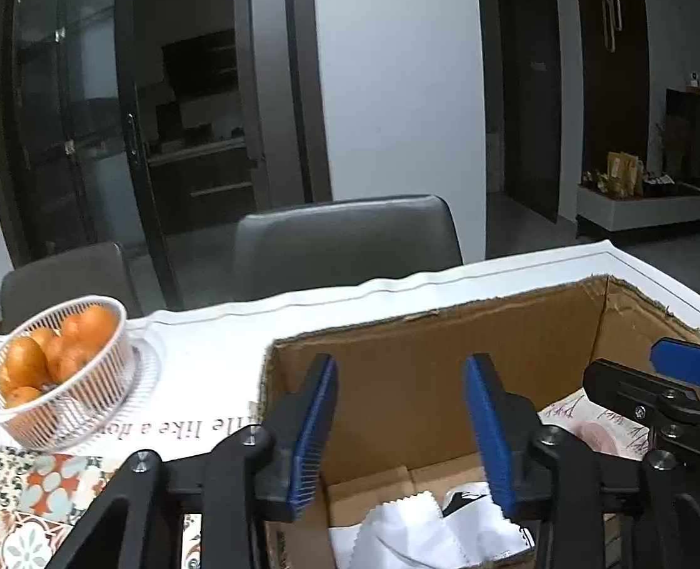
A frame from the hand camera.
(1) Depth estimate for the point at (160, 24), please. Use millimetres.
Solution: Around 2540 millimetres.
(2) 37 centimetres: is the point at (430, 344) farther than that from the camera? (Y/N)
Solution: N
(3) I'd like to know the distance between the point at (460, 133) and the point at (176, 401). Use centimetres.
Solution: Straight line: 126.1 centimetres.
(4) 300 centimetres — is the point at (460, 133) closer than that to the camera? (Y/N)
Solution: Y
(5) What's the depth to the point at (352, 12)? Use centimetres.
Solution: 105.0 centimetres or so.
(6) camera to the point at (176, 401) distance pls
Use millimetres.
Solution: The camera is 391 millimetres from the point at (176, 401).
